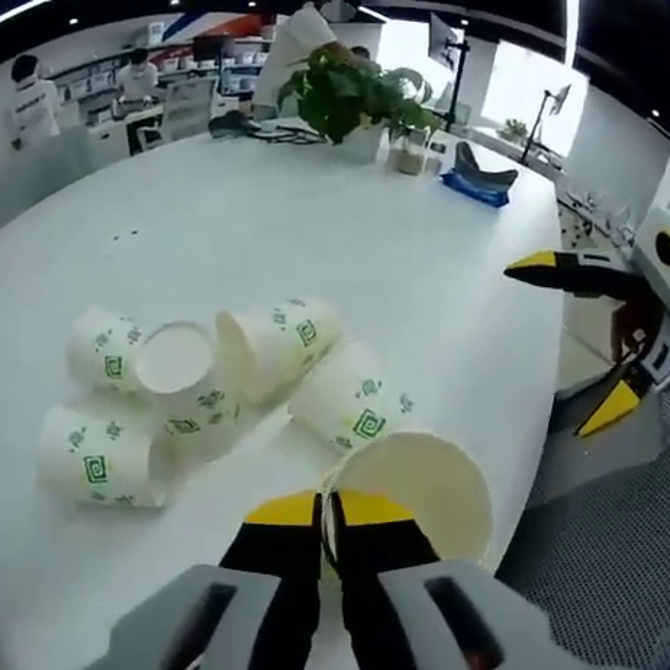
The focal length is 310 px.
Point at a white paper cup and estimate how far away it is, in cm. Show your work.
Location: (348, 402)
Endpoints: (316, 432), (384, 376)
Size in the image = sqrt((384 - 316)**2 + (432 - 376)**2) = 88 px
Real size ~ 5.9 cm
Depth = focal length * real size / size in the image = 310 * 5.9 / 88 = 20.8 cm
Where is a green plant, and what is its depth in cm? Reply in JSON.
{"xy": [341, 97], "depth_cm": 50.0}
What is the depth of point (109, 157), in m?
1.65
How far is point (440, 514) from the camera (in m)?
0.12
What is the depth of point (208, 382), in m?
0.16
